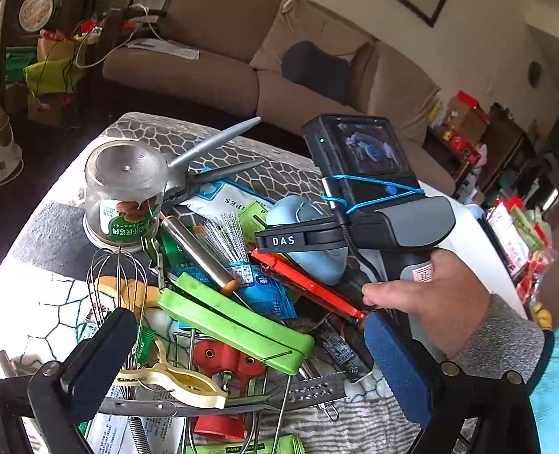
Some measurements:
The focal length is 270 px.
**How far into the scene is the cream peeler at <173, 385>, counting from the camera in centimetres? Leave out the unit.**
14.7

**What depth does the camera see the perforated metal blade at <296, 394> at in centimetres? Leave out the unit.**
17.9

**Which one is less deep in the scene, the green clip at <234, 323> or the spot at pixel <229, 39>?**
green clip at <234, 323>

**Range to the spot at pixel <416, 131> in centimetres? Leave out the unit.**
156.2

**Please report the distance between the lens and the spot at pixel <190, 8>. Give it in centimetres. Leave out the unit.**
102.0

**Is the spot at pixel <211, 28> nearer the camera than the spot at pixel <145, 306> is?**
No.

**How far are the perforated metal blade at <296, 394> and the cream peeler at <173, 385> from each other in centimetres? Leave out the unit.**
9.2

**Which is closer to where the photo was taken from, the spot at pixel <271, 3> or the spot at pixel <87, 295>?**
spot at pixel <87, 295>

